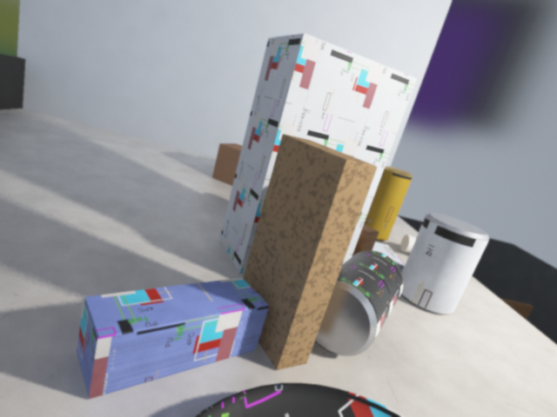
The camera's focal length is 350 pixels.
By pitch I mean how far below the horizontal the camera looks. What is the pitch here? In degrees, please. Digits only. 16
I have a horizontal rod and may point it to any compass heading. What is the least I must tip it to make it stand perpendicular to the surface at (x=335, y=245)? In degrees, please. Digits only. 0
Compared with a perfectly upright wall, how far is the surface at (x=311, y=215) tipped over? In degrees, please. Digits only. 0
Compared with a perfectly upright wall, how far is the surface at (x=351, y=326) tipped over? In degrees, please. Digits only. 0
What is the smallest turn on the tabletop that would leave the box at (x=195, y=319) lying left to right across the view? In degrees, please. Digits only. 38
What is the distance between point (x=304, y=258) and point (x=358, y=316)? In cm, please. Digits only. 7.8
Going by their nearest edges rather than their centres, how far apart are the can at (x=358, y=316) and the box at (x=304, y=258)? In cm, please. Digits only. 1.2
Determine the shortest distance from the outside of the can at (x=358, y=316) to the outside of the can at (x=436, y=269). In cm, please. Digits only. 5.8
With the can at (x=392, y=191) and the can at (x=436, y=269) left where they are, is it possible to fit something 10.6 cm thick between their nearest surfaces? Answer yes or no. Yes
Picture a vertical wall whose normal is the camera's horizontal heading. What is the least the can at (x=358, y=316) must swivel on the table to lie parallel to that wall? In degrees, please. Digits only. 59
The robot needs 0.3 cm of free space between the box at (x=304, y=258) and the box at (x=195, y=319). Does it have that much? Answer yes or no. Yes
